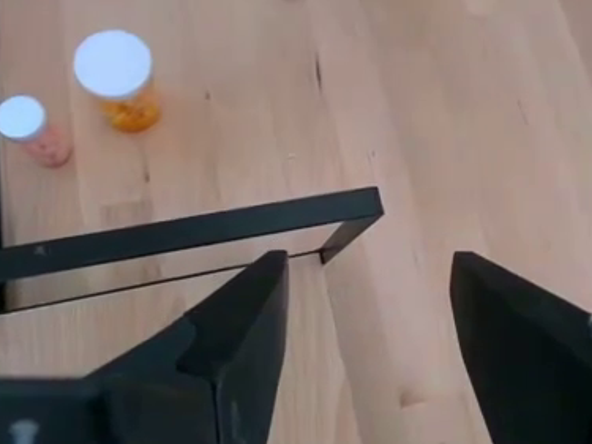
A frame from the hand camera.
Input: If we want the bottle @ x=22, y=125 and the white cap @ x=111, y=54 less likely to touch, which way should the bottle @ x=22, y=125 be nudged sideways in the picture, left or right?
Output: Left.
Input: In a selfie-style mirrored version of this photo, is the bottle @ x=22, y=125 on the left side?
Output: No.
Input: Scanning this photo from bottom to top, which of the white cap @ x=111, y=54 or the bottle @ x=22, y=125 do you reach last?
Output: The white cap.
